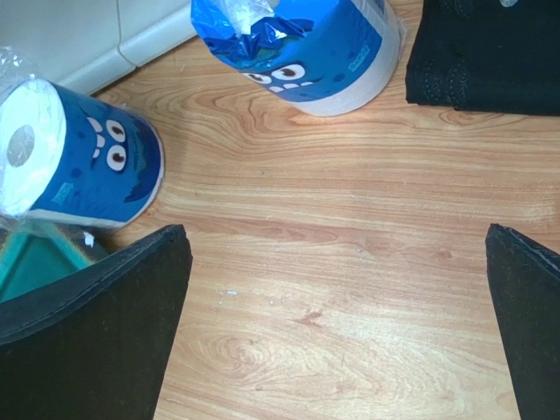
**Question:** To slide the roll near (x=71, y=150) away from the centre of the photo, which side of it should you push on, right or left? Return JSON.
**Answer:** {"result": "right"}

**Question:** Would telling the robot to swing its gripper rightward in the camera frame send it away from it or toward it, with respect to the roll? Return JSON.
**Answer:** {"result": "away from it"}

